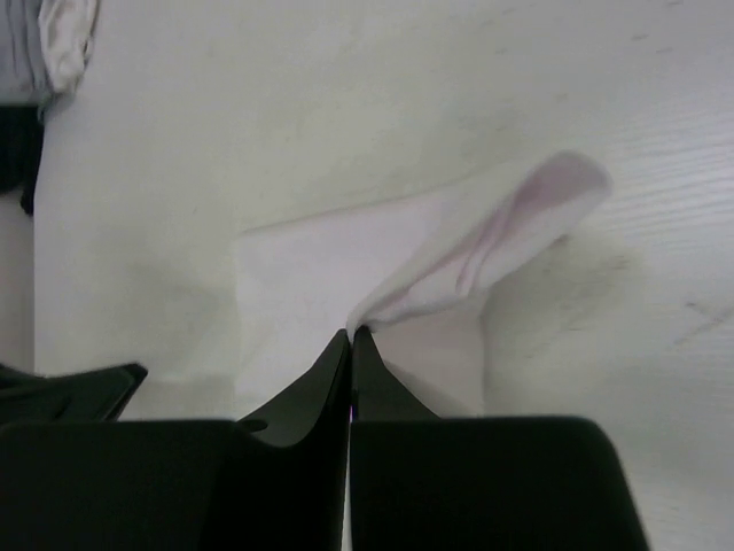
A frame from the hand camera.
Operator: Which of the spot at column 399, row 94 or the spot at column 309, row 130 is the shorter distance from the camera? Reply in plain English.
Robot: Closer: the spot at column 399, row 94
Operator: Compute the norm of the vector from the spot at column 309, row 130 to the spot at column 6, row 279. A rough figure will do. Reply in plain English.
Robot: Somewhere around 24 inches.
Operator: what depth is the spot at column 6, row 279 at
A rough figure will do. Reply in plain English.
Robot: Its depth is about 27 inches.
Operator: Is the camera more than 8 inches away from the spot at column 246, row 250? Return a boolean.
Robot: true
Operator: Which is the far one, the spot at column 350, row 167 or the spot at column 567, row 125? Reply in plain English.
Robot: The spot at column 350, row 167 is the farther one.
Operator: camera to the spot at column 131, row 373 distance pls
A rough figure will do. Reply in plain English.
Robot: Somewhere near 12 inches.
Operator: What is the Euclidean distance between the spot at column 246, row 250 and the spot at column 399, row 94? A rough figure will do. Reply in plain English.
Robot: Looks like 7 inches.
